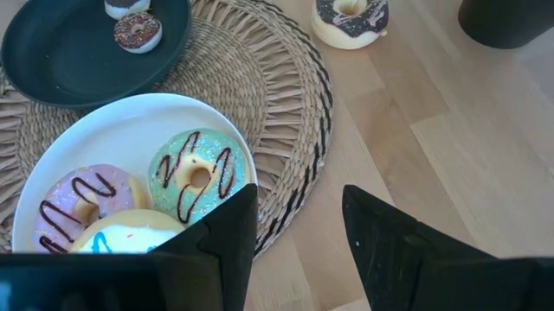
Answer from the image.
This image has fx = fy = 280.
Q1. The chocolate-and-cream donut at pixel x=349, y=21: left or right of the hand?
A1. right

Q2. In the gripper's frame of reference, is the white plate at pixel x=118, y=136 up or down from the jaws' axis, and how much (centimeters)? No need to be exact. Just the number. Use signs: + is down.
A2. 2

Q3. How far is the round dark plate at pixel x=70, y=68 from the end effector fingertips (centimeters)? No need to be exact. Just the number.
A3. 32

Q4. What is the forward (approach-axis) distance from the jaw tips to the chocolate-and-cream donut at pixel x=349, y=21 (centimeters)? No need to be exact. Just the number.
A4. 21

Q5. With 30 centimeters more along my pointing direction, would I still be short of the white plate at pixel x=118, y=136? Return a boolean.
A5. false

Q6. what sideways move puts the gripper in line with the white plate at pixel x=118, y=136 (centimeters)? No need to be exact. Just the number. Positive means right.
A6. -16

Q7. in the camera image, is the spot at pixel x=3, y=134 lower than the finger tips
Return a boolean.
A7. false

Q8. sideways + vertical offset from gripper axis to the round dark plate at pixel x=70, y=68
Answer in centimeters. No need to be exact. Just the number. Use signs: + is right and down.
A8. (-23, -4)

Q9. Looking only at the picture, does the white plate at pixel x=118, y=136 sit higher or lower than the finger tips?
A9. higher

